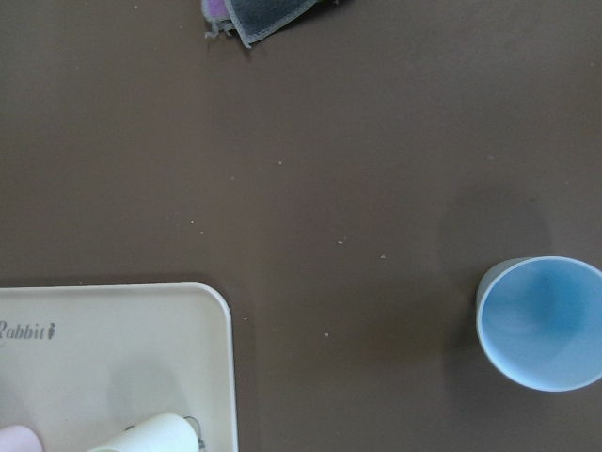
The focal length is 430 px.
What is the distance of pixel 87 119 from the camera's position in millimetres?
414

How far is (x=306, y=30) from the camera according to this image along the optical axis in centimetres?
35.9

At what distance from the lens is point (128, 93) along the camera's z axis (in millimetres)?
402

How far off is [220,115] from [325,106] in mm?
93

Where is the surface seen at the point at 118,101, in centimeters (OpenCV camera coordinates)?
(-17.0, -11.5, 40.4)

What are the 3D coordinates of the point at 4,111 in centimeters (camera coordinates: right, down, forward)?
(-30.1, -11.4, 43.8)

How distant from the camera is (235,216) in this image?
0.38m

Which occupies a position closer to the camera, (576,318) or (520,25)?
(576,318)

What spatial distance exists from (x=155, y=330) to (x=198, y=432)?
98 millimetres

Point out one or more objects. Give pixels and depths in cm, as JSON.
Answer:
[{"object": "light blue cup", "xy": [539, 323], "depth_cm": 31.5}, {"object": "tray", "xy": [113, 347], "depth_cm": 40.8}]

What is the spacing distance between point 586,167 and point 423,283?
0.14 metres

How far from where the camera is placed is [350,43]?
0.35 metres

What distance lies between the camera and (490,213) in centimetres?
32.6

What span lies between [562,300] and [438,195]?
112 millimetres

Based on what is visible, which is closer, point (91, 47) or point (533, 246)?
point (533, 246)

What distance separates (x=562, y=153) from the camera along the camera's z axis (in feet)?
1.03

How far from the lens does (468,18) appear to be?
328 millimetres

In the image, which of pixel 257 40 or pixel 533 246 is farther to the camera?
pixel 257 40
